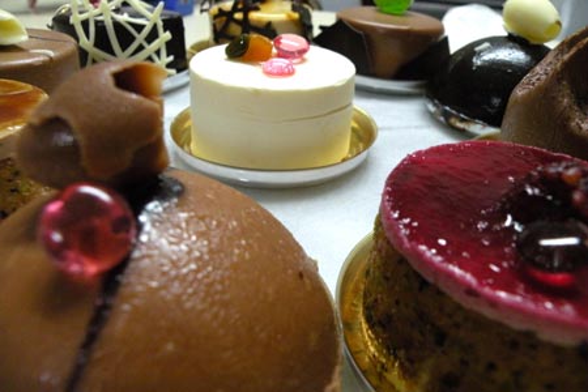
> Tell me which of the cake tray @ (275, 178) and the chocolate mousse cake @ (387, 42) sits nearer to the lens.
The cake tray
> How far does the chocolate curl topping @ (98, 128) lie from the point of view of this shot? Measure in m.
0.24 meters
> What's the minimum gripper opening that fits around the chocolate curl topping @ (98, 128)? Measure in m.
0.03 meters
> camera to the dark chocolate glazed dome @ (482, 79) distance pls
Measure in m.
0.45 meters
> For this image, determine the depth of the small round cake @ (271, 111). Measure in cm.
38 centimeters
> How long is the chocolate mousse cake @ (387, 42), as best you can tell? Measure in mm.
70 millimeters
